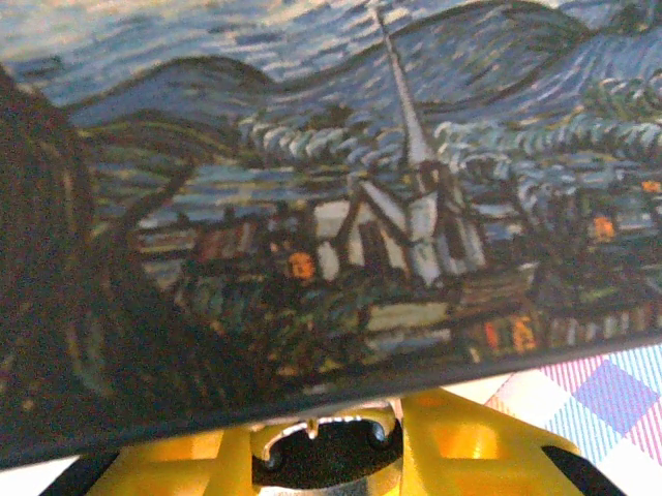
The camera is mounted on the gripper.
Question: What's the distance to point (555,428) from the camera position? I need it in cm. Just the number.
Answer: 68

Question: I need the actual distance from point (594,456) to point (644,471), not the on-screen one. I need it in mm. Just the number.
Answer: 62

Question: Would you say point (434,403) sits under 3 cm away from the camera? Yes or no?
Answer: no

